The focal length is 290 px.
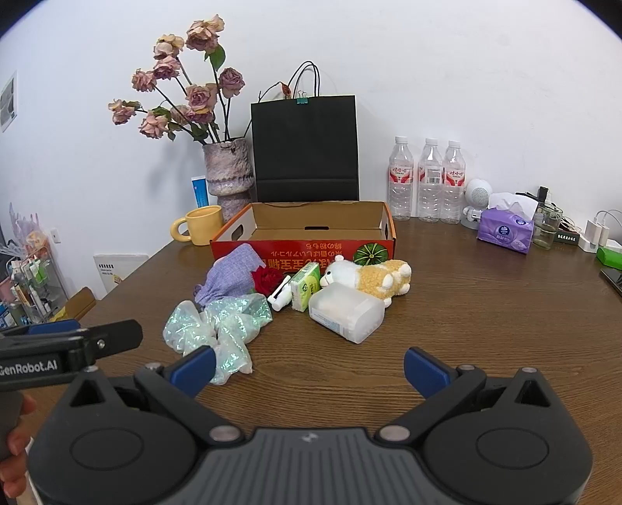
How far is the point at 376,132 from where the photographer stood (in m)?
0.682

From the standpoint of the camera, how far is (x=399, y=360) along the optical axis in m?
0.330

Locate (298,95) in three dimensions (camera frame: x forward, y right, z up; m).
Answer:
(0.665, -0.034, 0.498)

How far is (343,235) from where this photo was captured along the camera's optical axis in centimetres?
66.5

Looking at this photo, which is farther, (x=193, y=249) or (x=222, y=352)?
(x=193, y=249)

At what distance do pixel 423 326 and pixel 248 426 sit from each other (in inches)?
10.32

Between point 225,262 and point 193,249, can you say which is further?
point 193,249

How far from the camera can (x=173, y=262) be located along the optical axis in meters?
0.613

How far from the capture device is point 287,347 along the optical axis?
0.364 m

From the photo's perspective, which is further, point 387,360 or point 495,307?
point 495,307

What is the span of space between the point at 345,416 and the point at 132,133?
1093mm

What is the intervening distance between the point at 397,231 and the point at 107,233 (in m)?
1.197

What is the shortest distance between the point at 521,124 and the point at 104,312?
1110 millimetres

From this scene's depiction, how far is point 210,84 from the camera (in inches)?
20.69

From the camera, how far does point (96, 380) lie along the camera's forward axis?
6.6 centimetres

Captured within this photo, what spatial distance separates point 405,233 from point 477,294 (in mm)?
273

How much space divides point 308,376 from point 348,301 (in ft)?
0.366

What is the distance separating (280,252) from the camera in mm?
498

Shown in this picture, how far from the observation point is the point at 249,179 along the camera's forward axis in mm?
746

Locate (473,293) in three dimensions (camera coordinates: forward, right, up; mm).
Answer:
(435, 274, -22)

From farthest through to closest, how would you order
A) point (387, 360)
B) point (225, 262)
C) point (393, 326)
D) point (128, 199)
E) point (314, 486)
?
point (128, 199)
point (225, 262)
point (393, 326)
point (387, 360)
point (314, 486)

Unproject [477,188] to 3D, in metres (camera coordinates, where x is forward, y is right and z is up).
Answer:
(0.634, 0.434, 0.240)

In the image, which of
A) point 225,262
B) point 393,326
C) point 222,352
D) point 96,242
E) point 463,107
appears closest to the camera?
point 222,352
